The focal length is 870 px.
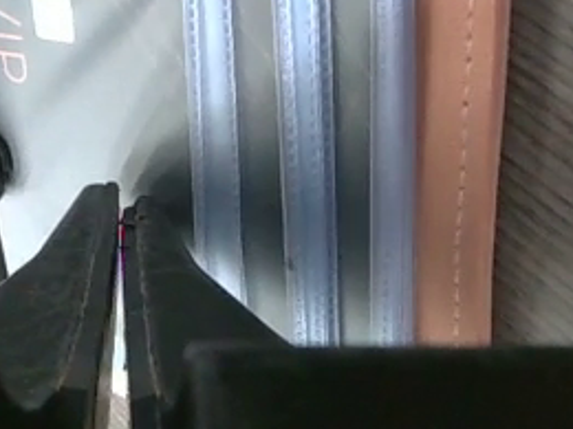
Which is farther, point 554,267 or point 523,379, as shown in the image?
point 554,267

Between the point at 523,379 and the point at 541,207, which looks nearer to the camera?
the point at 523,379

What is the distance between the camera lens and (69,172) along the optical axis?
156mm

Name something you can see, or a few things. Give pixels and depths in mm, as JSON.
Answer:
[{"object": "card holder", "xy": [461, 82], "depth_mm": 118}, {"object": "grey credit card", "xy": [84, 49], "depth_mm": 142}]

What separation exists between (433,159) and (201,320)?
0.049m

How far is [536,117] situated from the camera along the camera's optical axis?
120mm

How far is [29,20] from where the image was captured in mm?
146

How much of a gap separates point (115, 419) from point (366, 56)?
12.5cm

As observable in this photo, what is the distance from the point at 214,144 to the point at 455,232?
38 mm

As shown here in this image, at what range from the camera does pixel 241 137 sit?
13.3cm

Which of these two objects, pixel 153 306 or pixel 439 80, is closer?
pixel 153 306

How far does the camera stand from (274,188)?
13.4 centimetres

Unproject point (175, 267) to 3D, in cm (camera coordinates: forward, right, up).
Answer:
(10.4, -1.3, -0.6)

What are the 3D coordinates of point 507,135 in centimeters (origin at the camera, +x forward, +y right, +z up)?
(12.3, 2.9, 1.1)

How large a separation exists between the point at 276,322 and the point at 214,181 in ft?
0.085

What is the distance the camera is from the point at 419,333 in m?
0.139

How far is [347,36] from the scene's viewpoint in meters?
0.118

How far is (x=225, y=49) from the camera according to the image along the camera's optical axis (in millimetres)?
127
